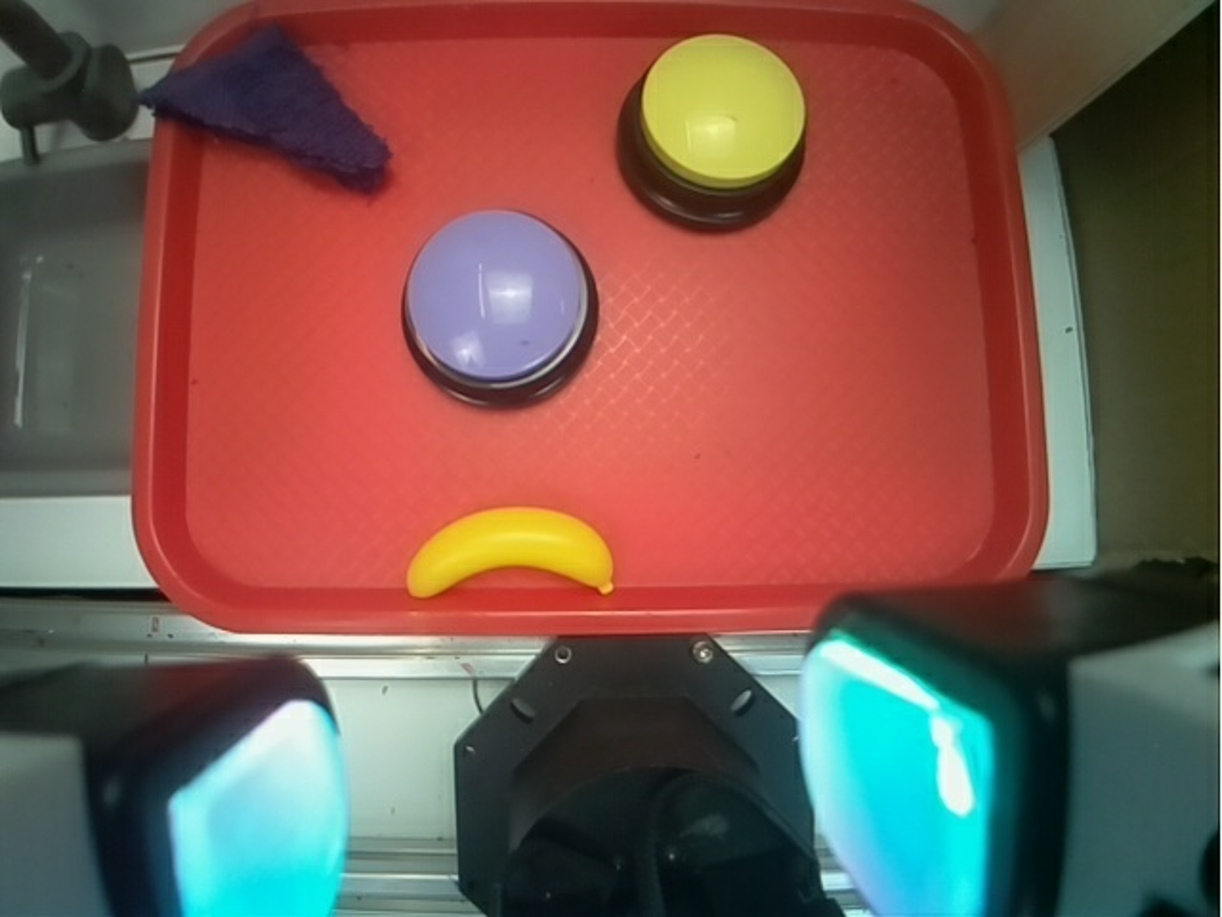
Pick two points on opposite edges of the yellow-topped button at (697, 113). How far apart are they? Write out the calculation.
Physical size ≈ 7.2 cm
Opposite edges: (639, 118), (805, 105)
Apparent size = √((805 − 639)² + (118 − 105)²) = 167 px
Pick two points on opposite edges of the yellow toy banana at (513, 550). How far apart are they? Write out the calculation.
Physical size ≈ 8.2 cm
Opposite edges: (416, 554), (610, 548)
Apparent size = √((610 − 416)² + (554 − 548)²) = 194 px
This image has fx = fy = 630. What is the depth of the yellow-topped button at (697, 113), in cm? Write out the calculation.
Distance = focal length × physical size ÷ apparent size = 630 × 7.2 ÷ 167 = 27.2 cm
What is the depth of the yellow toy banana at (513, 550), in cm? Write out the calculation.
Distance = focal length × physical size ÷ apparent size = 630 × 8.2 ÷ 194 = 26.6 cm
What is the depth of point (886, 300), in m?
0.288
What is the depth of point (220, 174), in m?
0.286
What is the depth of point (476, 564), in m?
0.261
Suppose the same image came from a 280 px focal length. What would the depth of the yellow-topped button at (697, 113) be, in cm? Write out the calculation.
Distance = focal length × physical size ÷ apparent size = 280 × 7.2 ÷ 167 = 12.1 cm
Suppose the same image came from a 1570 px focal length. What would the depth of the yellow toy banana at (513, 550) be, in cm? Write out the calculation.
Distance = focal length × physical size ÷ apparent size = 1570 × 8.2 ÷ 194 = 66.4 cm
